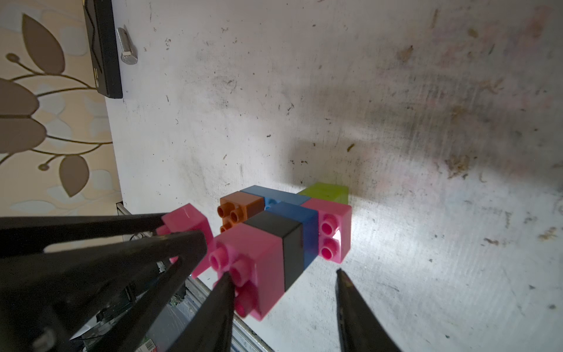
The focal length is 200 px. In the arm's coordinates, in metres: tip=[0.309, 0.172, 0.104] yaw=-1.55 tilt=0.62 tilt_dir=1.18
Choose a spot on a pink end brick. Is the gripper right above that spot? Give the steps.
Pink end brick: pixel (335, 213)
Where the gripper would land: (326, 237)
Gap right in the picture ~ 0.003 m
Gap up in the picture ~ 0.015 m
Picture right, in the arm's axes = (cos(yaw), sin(yaw)) = (cos(-1.55), sin(-1.55)) = (0.021, -1.000)
Picture up, in the arm's axes = (-sin(yaw), cos(yaw)) = (1.000, 0.021)
Move = gap right * picture right + gap up * picture up = 0.003 * (0.021, -1.000) + 0.015 * (1.000, 0.021) = (0.015, -0.003) m
Goal = tip + move = (0.309, 0.172) + (0.015, -0.003) = (0.324, 0.169) m
Distance to move = sqrt(0.015**2 + (-0.003)**2) = 0.015 m
Lined up (within 0.02 m)? 0.015 < 0.02, so yes
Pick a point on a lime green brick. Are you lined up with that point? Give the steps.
Lime green brick: pixel (321, 191)
Where the gripper would land: (326, 237)
Gap right in the picture ~ -0.022 m
Gap up in the picture ~ 0.015 m
Picture right, in the arm's axes = (cos(yaw), sin(yaw)) = (cos(-1.55), sin(-1.55)) = (0.021, -1.000)
Picture up, in the arm's axes = (-sin(yaw), cos(yaw)) = (1.000, 0.021)
Move = gap right * picture right + gap up * picture up = -0.022 * (0.021, -1.000) + 0.015 * (1.000, 0.021) = (0.015, 0.022) m
Goal = tip + move = (0.309, 0.172) + (0.015, 0.022) = (0.324, 0.194) m
Distance to move = sqrt(0.015**2 + 0.022**2) = 0.027 m
Lined up (within 0.02 m)? 0.027 >= 0.02, so no
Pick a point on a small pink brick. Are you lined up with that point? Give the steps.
Small pink brick: pixel (184, 219)
Where the gripper would land: (326, 237)
Gap right in the picture ~ -0.085 m
Gap up in the picture ~ 0.009 m
Picture right, in the arm's axes = (cos(yaw), sin(yaw)) = (cos(-1.55), sin(-1.55)) = (0.021, -1.000)
Picture up, in the arm's axes = (-sin(yaw), cos(yaw)) = (1.000, 0.021)
Move = gap right * picture right + gap up * picture up = -0.085 * (0.021, -1.000) + 0.009 * (1.000, 0.021) = (0.007, 0.085) m
Goal = tip + move = (0.309, 0.172) + (0.007, 0.085) = (0.316, 0.257) m
Distance to move = sqrt(0.007**2 + 0.085**2) = 0.085 m
Lined up (within 0.02 m)? 0.085 >= 0.02, so no
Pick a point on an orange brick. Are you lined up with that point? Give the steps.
Orange brick: pixel (241, 206)
Where the gripper would land: (326, 237)
Gap right in the picture ~ -0.065 m
Gap up in the picture ~ 0.011 m
Picture right, in the arm's axes = (cos(yaw), sin(yaw)) = (cos(-1.55), sin(-1.55)) = (0.021, -1.000)
Picture up, in the arm's axes = (-sin(yaw), cos(yaw)) = (1.000, 0.021)
Move = gap right * picture right + gap up * picture up = -0.065 * (0.021, -1.000) + 0.011 * (1.000, 0.021) = (0.010, 0.065) m
Goal = tip + move = (0.309, 0.172) + (0.010, 0.065) = (0.319, 0.237) m
Distance to move = sqrt(0.010**2 + 0.065**2) = 0.066 m
Lined up (within 0.02 m)? 0.066 >= 0.02, so no
